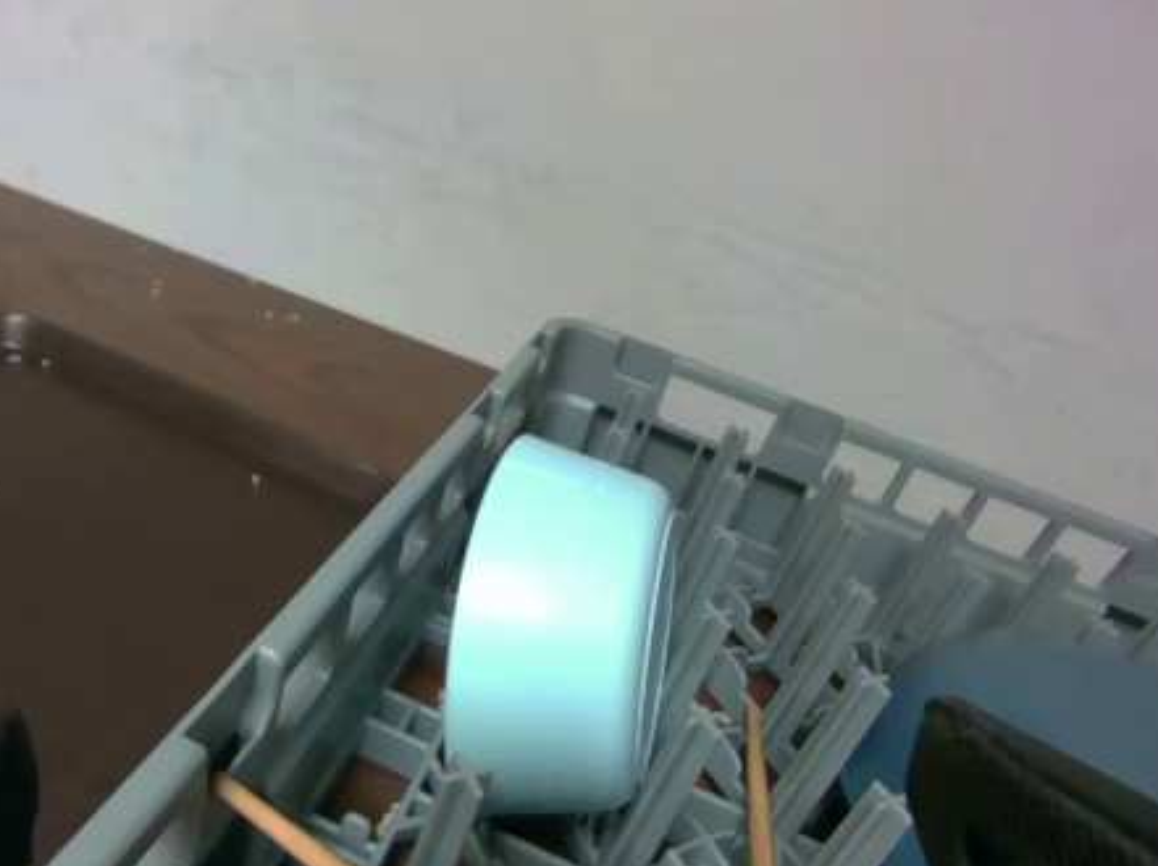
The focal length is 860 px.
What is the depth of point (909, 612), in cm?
44.5
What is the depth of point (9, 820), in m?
0.084
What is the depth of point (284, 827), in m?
0.186
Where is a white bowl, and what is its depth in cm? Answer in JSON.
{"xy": [560, 625], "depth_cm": 21.8}
